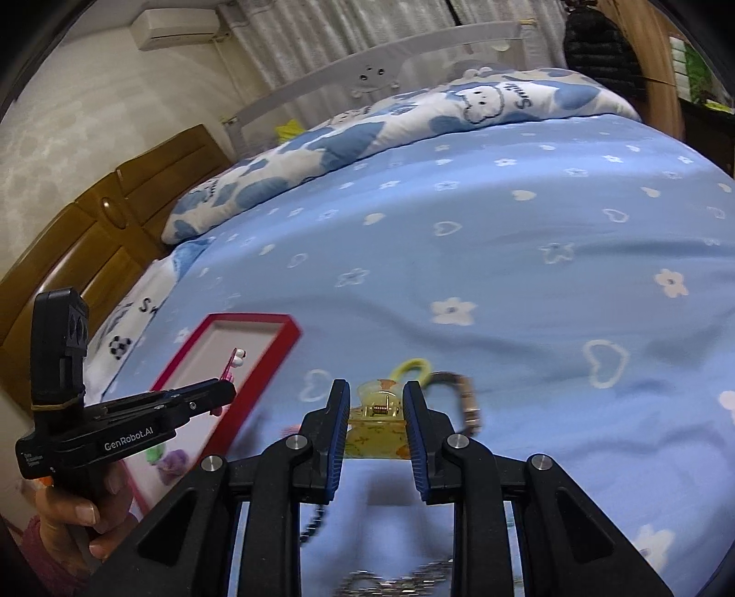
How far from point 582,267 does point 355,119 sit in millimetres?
1011

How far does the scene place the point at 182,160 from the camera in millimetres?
1114

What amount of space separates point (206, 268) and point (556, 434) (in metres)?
0.806

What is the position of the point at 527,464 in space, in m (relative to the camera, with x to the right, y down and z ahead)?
(0.045, 0.044, 0.066)

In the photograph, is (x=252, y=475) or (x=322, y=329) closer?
(x=252, y=475)

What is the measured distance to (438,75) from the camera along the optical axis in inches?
40.51

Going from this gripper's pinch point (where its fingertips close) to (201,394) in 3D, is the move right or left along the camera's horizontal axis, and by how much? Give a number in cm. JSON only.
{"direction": "left", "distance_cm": 11.8}

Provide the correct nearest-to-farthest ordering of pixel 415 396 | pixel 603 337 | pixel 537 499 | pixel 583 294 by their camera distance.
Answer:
pixel 537 499, pixel 415 396, pixel 603 337, pixel 583 294

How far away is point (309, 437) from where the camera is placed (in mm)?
83

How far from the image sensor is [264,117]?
1.283 m

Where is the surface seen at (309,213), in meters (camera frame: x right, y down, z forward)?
(-0.146, -0.232, 0.609)

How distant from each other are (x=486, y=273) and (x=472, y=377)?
0.399 feet

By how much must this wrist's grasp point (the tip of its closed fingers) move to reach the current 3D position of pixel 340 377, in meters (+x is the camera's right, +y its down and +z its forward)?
(-0.031, 0.021, 0.124)

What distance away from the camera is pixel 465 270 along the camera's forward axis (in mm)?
289

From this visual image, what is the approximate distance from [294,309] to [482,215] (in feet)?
0.927

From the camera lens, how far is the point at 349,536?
14.4cm

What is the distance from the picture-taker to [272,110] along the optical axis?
1.253 metres

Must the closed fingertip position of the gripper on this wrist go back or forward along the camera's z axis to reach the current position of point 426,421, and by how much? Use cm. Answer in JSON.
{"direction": "back", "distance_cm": 3.8}

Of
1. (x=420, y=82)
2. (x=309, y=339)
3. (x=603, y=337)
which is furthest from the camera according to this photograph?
(x=420, y=82)

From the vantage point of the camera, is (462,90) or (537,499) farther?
(462,90)

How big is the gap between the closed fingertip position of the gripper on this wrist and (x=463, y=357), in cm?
11.3

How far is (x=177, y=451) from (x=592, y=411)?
0.394 meters

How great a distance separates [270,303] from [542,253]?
0.363 metres

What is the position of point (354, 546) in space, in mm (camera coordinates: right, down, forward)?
(-12, 150, 138)

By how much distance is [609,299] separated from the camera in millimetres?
188

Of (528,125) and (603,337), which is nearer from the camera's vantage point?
(603,337)

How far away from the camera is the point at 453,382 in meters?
0.204
